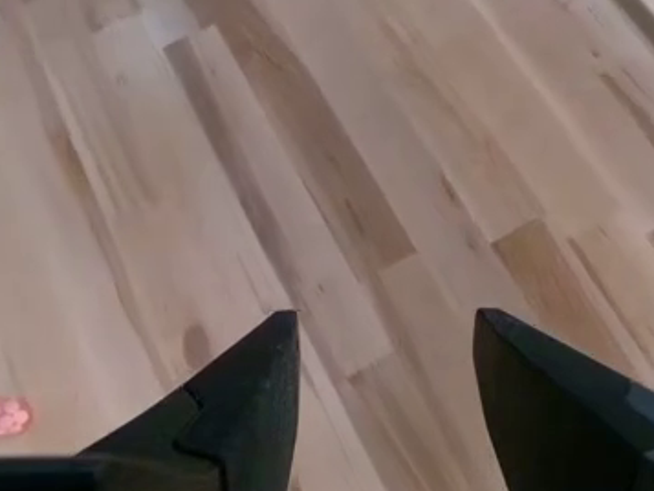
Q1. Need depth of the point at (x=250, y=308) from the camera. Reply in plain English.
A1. The point at (x=250, y=308) appears at a camera distance of 38.2 cm.

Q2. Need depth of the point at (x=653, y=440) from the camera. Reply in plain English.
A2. The point at (x=653, y=440) appears at a camera distance of 6.0 cm.

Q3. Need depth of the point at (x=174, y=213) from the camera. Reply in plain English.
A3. The point at (x=174, y=213) appears at a camera distance of 40.4 cm.

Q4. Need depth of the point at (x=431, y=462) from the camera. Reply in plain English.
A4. The point at (x=431, y=462) appears at a camera distance of 35.0 cm.

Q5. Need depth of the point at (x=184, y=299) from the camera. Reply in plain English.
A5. The point at (x=184, y=299) appears at a camera distance of 38.7 cm.

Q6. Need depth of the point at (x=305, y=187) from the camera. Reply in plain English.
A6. The point at (x=305, y=187) appears at a camera distance of 40.3 cm.

